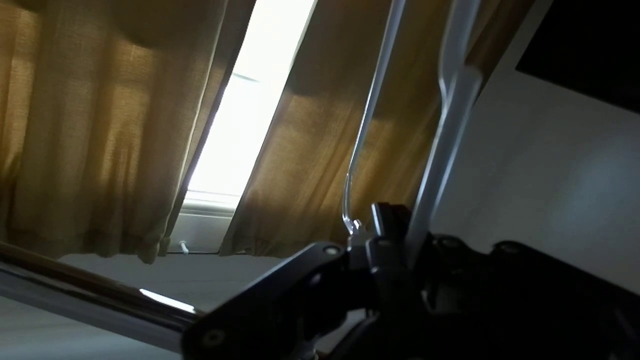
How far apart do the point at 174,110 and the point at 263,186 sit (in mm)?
437

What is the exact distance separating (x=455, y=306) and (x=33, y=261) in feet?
0.742

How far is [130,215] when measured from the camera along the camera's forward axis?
1.203 meters

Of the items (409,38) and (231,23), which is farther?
(409,38)

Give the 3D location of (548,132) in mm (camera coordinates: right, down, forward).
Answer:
(985, -214, 1597)

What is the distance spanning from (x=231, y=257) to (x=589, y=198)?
5.041 ft

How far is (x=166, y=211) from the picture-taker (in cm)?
120.4

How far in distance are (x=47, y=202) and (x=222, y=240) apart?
1.870 feet

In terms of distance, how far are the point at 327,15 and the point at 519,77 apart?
952 mm

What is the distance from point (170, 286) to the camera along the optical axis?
136.0 centimetres

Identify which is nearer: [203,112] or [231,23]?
[231,23]

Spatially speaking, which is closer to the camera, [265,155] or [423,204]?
[423,204]

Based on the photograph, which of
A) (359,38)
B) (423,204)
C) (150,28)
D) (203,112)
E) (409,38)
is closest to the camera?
(423,204)

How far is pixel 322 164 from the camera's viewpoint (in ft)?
4.646

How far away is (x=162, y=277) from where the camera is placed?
1.332 meters

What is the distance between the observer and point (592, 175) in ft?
5.091

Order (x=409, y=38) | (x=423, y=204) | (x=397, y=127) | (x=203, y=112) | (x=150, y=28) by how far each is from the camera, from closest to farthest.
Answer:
(x=423, y=204) → (x=150, y=28) → (x=203, y=112) → (x=409, y=38) → (x=397, y=127)

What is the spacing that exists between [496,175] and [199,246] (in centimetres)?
139.7

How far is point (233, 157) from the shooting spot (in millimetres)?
1330

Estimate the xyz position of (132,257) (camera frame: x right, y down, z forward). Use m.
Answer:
(-0.645, 0.258, 1.246)

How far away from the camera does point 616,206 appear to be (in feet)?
5.023

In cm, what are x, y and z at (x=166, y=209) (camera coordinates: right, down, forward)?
(-51.1, 9.3, 120.4)

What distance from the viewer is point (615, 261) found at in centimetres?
158.7
